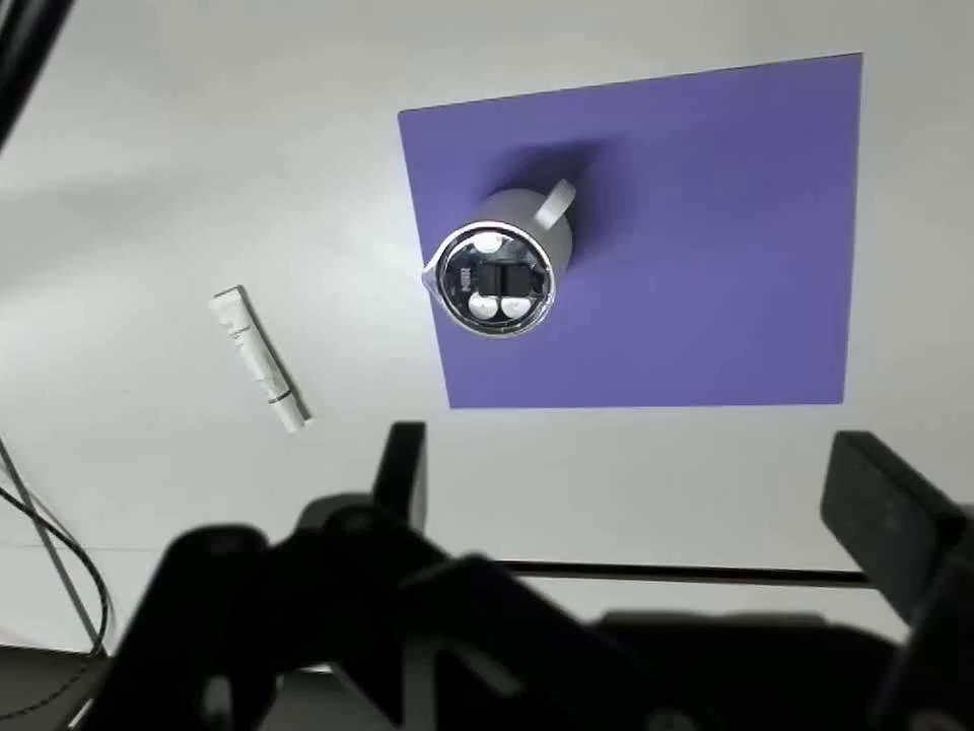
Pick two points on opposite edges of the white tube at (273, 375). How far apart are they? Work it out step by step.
Actual span ≈ 14.7 cm
Edge pixels: (222, 291), (303, 425)
Span in pixels = √((303 − 222)² + (425 − 291)²) = 157 px
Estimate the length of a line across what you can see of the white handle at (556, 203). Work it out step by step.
Actual span ≈ 3.7 cm
Edge pixels: (540, 227), (571, 184)
Span in pixels = √((571 − 540)² + (227 − 184)²) = 53 px
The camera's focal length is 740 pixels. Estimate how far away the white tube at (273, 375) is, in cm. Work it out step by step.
Depth = focal length × actual span / span in pixels = 740 × 14.7 / 157 = 69.3 cm
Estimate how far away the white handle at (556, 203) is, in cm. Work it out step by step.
Depth = focal length × actual span / span in pixels = 740 × 3.7 / 53 = 51.7 cm
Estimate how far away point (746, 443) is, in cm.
64.2
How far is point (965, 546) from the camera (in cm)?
11.2
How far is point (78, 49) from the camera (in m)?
0.605
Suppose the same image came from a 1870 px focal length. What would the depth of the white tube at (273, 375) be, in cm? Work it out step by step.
Depth = focal length × actual span / span in pixels = 1870 × 14.7 / 157 = 175.1 cm
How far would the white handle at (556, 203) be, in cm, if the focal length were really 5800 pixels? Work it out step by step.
Depth = focal length × actual span / span in pixels = 5800 × 3.7 / 53 = 404.9 cm
